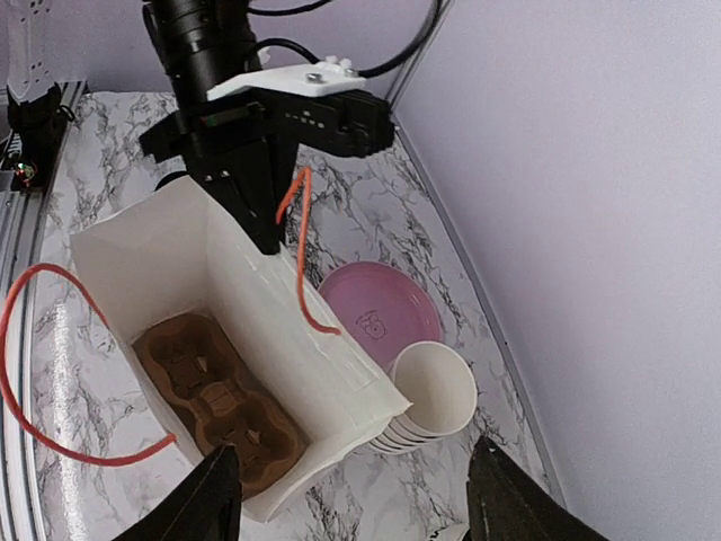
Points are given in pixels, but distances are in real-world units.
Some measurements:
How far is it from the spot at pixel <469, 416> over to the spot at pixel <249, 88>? 11.9 inches
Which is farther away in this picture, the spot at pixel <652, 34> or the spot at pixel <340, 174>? the spot at pixel <340, 174>
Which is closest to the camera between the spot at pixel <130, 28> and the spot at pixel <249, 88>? the spot at pixel <249, 88>
